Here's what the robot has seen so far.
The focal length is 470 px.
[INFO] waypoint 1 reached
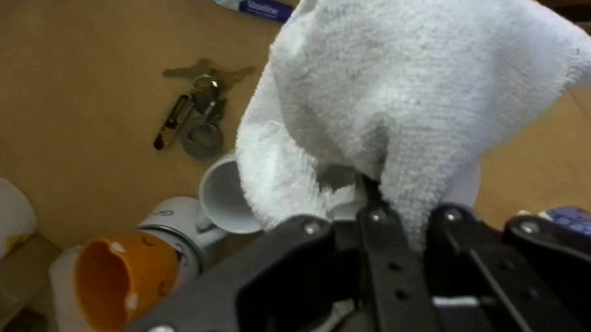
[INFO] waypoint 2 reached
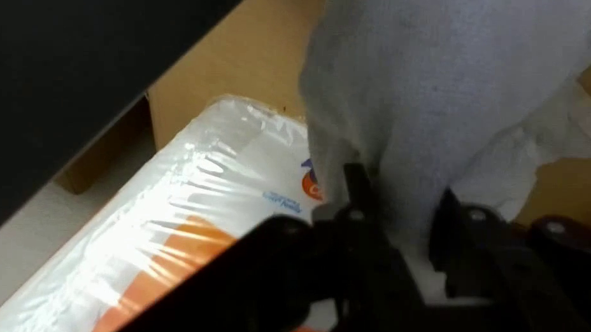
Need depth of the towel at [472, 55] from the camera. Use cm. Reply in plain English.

The z-distance from the camera to the towel at [472, 55] is 13.2 cm.

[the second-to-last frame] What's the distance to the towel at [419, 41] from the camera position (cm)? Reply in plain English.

By my estimate, the towel at [419, 41] is 12.5 cm from the camera.

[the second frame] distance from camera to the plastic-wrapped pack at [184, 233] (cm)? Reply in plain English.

The plastic-wrapped pack at [184, 233] appears at a camera distance of 35.3 cm.

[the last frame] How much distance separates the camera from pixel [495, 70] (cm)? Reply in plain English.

The z-distance from the camera to pixel [495, 70] is 13.4 cm.

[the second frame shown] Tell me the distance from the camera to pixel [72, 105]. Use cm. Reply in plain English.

Along the camera's viewing axis, pixel [72, 105] is 13.2 cm out.

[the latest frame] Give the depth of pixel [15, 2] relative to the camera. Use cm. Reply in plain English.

From the lens, pixel [15, 2] is about 10.9 cm away.

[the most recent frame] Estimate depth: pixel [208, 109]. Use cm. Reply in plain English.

The z-distance from the camera to pixel [208, 109] is 46.6 cm.

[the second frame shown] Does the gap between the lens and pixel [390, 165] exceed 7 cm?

yep

